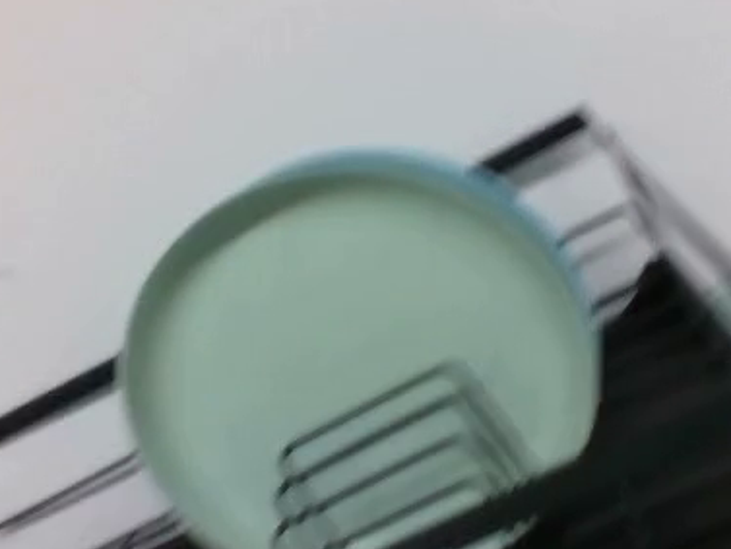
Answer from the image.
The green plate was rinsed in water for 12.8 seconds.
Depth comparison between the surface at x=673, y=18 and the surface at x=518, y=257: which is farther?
The surface at x=673, y=18 is deeper.

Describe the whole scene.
A pale green round plate stands in a dark wire rack, with the blue rim of another plate showing just behind it. Several bent wires cross in front of the green plate. The background is a plain pale surface, and the picture is tilted and somewhat blurry.

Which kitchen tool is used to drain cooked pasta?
A colander

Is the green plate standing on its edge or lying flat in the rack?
It is standing on its edge, leaning in the rack.

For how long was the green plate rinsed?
12.8 seconds

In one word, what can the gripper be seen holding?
Nothing

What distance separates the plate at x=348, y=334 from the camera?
Depth: 0.487 m.

